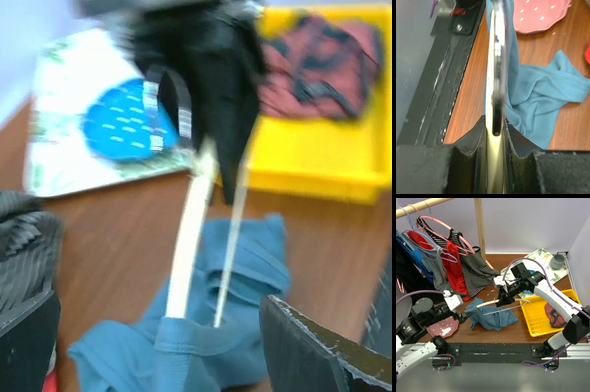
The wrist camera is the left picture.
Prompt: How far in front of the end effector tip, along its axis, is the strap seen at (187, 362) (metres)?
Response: 0.009 metres

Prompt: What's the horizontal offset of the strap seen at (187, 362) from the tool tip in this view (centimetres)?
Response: Right 1.3 centimetres

